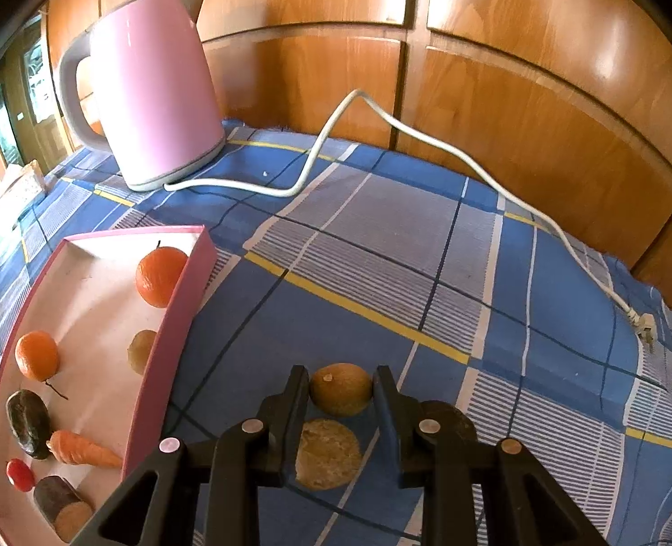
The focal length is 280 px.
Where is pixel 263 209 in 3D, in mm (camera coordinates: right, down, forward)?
(-60, -53, 223)

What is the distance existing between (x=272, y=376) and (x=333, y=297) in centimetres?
6.1

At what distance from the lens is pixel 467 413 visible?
0.128m

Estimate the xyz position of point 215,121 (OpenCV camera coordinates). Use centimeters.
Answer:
(-13.9, -18.1, 26.8)

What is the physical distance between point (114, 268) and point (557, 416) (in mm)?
352

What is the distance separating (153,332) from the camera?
125mm

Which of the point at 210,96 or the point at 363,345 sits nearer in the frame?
the point at 363,345

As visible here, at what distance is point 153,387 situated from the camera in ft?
0.343

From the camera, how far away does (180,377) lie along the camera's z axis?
131 millimetres

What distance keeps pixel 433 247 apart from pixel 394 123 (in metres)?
0.131

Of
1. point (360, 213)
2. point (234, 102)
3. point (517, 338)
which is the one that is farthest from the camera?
point (234, 102)

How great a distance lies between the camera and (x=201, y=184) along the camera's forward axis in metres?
0.244

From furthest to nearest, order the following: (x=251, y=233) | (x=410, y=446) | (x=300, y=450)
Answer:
(x=251, y=233), (x=300, y=450), (x=410, y=446)

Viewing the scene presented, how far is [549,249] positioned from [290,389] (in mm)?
236

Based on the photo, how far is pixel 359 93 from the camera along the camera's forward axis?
206 millimetres

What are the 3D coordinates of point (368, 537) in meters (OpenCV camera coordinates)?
(0.015, 0.124, 0.085)

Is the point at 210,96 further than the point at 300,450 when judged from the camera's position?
Yes

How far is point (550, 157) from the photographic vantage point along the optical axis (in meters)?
0.220

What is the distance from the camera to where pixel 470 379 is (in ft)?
0.462

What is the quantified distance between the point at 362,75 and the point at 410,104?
66 mm

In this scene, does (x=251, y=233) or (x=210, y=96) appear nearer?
(x=251, y=233)

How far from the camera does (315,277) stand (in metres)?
0.182

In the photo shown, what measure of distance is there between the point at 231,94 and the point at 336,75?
186mm
